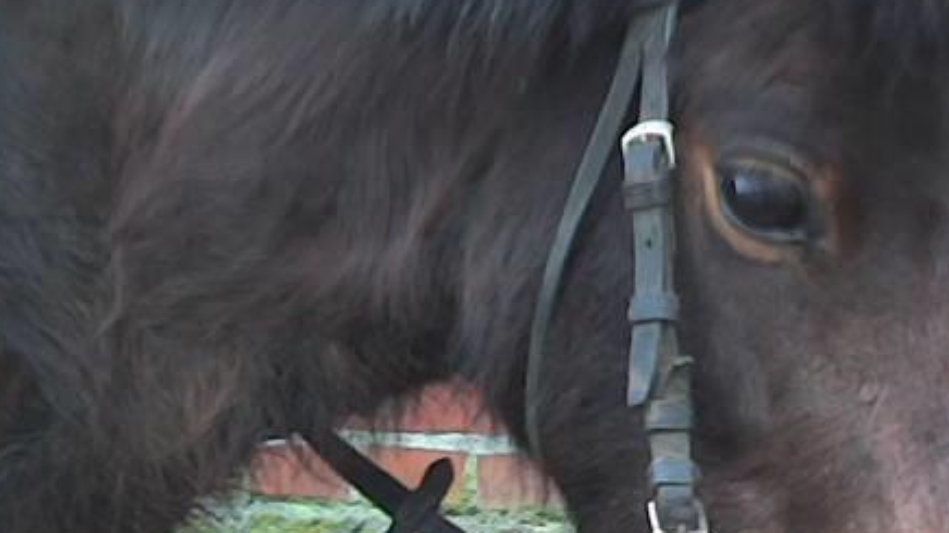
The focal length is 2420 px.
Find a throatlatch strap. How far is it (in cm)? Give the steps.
Pixel: (575, 222)
Edges: (527, 444), (636, 27)
Apparent size = sqrt((636 - 527)**2 + (444 - 27)**2) = 431 px
Physical size ~ 20.5 cm
Depth = focal length * physical size / apparent size = 2420 * 20.5 / 431 = 115.1 cm
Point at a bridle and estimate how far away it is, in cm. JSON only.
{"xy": [673, 468], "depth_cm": 112.7}
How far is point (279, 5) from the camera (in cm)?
116.6
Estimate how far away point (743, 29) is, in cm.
114.4
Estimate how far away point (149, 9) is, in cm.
117.8
